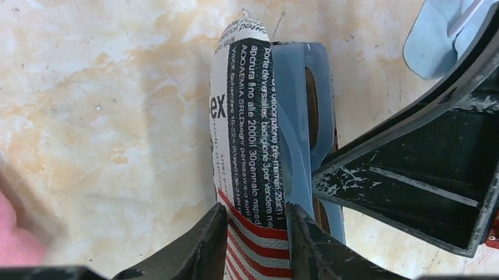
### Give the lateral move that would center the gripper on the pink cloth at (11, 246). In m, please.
0.109 to the left

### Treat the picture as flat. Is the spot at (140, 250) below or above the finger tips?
below

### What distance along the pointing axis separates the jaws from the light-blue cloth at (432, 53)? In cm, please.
15.1

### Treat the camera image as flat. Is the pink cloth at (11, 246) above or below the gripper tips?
below

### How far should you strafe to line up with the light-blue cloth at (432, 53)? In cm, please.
13.5 to the right

